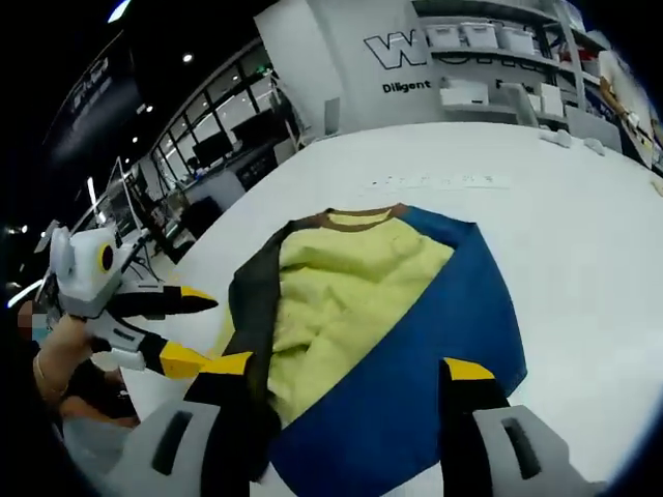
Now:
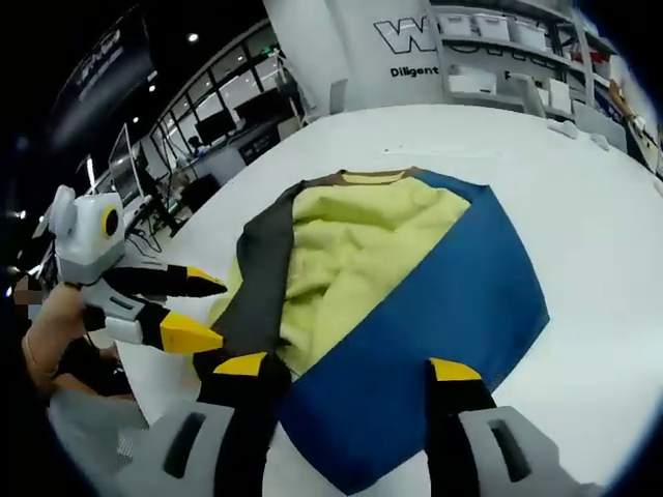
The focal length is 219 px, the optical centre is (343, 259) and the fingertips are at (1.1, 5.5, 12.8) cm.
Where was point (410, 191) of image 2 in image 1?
[392, 239]
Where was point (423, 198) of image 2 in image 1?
[405, 247]
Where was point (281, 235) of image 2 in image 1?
[268, 284]
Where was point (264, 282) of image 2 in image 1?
[254, 329]
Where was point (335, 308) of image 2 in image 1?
[316, 367]
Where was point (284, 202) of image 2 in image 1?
[271, 248]
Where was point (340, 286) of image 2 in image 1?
[321, 344]
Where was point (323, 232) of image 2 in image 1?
[308, 284]
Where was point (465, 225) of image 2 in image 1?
[448, 275]
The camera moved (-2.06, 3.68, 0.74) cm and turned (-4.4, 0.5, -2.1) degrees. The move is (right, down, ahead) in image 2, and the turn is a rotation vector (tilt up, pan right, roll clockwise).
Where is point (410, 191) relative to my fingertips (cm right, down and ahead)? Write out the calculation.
Same point in image 1: (392, 239)
Lens distortion: too large to triangulate
Depth by eye ~ 23.2 cm
Right of the camera ~ 7.6 cm
Down from the camera ~ -7.8 cm
Offset = (right, down, depth) - fingertips = (7.6, -7.8, 23.2) - (1.1, 5.5, 12.8) = (6.5, -13.3, 10.4) cm
Would closing now pinch that exact spot? no
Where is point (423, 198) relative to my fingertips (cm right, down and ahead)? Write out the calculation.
Same point in image 1: (405, 247)
Lens distortion: too large to triangulate
Depth by eye ~ 21.3 cm
Right of the camera ~ 8.4 cm
Down from the camera ~ -6.4 cm
Offset = (right, down, depth) - fingertips = (8.4, -6.4, 21.3) - (1.1, 5.5, 12.8) = (7.3, -11.9, 8.5) cm
Would closing now pinch that exact spot? no
